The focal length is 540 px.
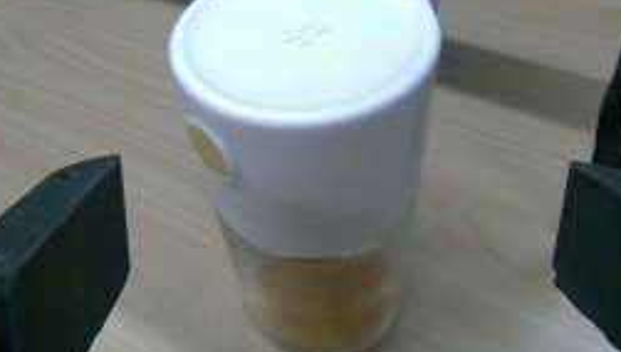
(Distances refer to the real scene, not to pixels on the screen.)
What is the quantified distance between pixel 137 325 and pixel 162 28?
0.18 meters

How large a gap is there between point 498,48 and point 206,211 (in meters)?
0.17

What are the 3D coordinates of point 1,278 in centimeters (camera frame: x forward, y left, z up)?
(6.1, 3.6, -1.2)

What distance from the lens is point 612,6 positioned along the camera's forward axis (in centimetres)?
29.9

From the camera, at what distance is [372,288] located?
5.94 inches

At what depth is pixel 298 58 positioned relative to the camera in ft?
0.34

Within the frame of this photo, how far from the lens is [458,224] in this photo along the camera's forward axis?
216 mm

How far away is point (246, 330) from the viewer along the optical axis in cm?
19.6

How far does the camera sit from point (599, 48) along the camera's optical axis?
0.912 feet

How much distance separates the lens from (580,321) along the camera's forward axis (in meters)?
0.19

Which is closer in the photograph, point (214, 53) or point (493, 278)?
point (214, 53)

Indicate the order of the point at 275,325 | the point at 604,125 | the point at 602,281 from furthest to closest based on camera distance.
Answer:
the point at 604,125
the point at 275,325
the point at 602,281

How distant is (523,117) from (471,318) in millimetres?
104

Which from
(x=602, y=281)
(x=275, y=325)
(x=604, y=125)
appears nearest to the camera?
(x=602, y=281)

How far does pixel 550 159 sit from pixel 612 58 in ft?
0.27

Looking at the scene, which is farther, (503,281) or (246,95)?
(503,281)

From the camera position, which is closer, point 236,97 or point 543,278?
point 236,97

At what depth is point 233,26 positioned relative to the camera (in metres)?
0.11

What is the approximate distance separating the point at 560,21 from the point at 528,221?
5.46 inches

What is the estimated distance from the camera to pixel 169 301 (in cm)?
20.5

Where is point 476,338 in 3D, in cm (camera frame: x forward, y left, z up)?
(19.0, -5.7, -5.5)

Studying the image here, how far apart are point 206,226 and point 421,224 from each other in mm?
88

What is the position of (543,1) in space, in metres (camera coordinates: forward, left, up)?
(0.306, -0.133, 0.100)
